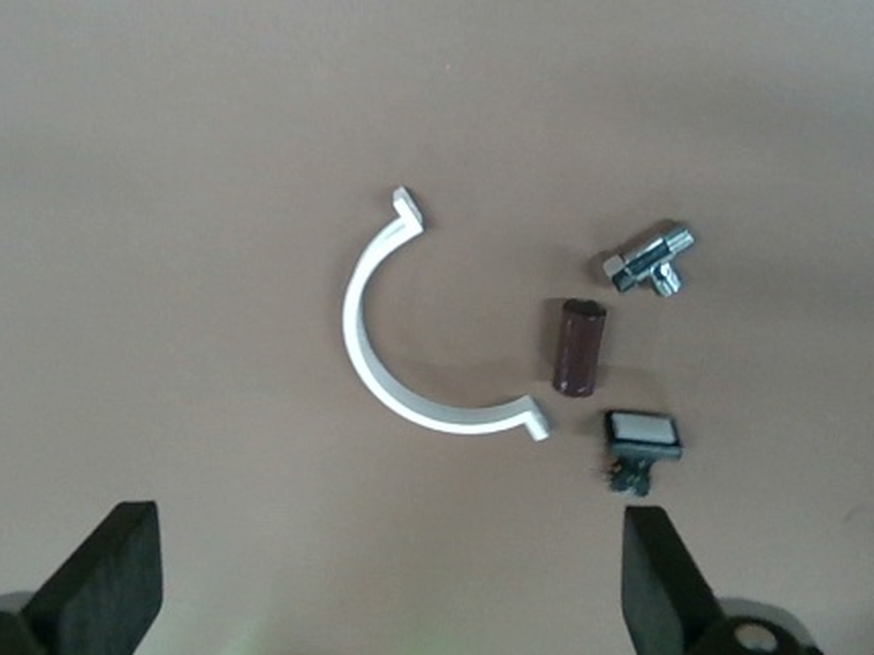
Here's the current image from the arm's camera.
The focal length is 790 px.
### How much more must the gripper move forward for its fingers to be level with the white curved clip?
15.3 inches.

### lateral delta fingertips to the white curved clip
Right by 0.4 inches.

